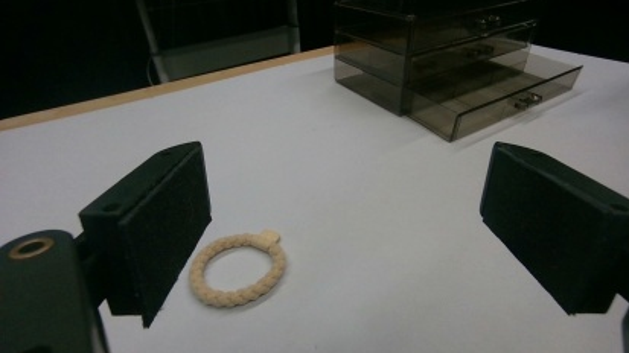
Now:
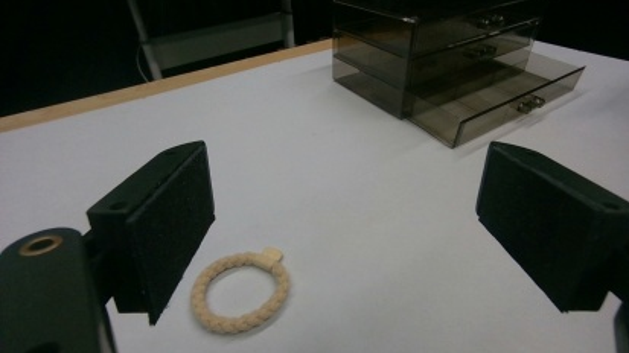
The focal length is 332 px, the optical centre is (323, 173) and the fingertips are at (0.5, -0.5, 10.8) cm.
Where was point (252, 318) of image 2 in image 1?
[247, 292]
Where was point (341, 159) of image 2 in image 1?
[341, 152]
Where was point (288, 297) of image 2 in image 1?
[284, 275]
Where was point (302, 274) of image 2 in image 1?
[299, 255]
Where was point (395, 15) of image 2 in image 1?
[393, 14]
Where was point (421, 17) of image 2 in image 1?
[417, 15]
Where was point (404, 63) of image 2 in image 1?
[402, 60]
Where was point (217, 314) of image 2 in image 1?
[213, 288]
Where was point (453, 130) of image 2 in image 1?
[450, 124]
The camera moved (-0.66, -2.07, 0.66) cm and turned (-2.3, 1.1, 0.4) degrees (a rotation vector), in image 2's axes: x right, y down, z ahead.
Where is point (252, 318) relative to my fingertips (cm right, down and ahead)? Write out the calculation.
In image 1: (247, 292)
Lens distortion: small
With the camera's turn undone = (247, 292) rotated by (2.3, -1.1, -0.4) degrees = (242, 278)
Parallax in y = 278 - 318 = -40 px
Pixels from centre = 278 - 173 = 105 px
Depth = (focal length * move down - pixels from centre * move ahead) / parallax = (332 * (-2.07) - 105 * 0.66) / (-40) = (-687.24 - 69.3) / (-40) = -756.54 / (-40) = 18.9 cm
Right of the camera = (x - centre x) * depth / focal length = (252 - 323) * 18.9 / 332 = -4.0 cm
Down from the camera = (y - centre y) * depth / focal length = (318 - 173) * 18.9 / 332 = 8.3 cm
Offset = (right, down, depth) - fingertips = (-4.0, 8.3, 18.9) - (0.5, -0.5, 10.8) = (-4.5, 8.8, 8.1) cm
Is that point where the fingertips would close? no
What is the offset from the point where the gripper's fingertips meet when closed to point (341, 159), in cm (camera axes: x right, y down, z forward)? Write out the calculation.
In image 1: (341, 152)
Lens distortion: small
With the camera's turn undone = (341, 152) rotated by (2.3, -1.1, -0.4) degrees = (334, 138)
Parallax in y = 138 - 159 = -21 px
Pixels from centre = 138 - 173 = -35 px
Depth = (focal length * move down - pixels from centre * move ahead) / parallax = (332 * (-2.07) - (-35) * 0.66) / (-21) = (-687.24 - (-23.1)) / (-21) = -664.14 / (-21) = 31.6 cm
Right of the camera = (x - centre x) * depth / focal length = (341 - 323) * 31.6 / 332 = 1.7 cm
Down from the camera = (y - centre y) * depth / focal length = (159 - 173) * 31.6 / 332 = -1.3 cm
Offset = (right, down, depth) - fingertips = (1.7, -1.3, 31.6) - (0.5, -0.5, 10.8) = (1.2, -0.8, 20.8) cm
Is that point where the fingertips would close? no
